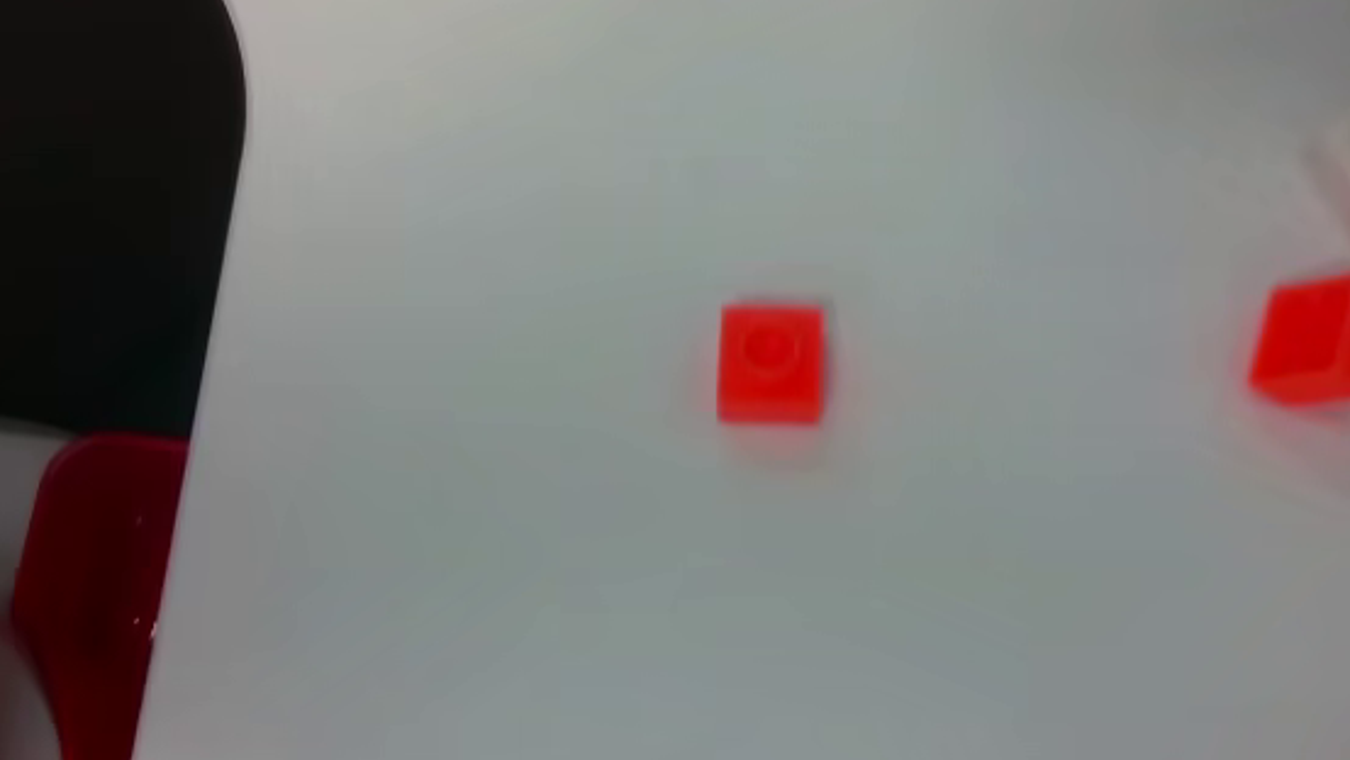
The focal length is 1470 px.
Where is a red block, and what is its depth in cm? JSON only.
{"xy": [1326, 327], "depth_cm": 21.4}
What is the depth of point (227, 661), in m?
0.222
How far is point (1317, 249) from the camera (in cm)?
22.9
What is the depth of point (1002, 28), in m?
0.238
